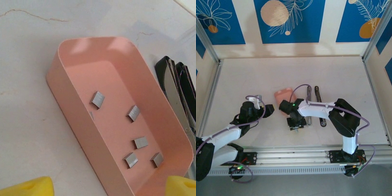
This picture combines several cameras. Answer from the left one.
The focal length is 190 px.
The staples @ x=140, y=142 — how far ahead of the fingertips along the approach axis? 13.4cm
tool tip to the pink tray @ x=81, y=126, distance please 9.0cm
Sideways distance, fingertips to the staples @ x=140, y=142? 4.1cm right
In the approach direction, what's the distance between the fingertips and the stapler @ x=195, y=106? 25.9cm
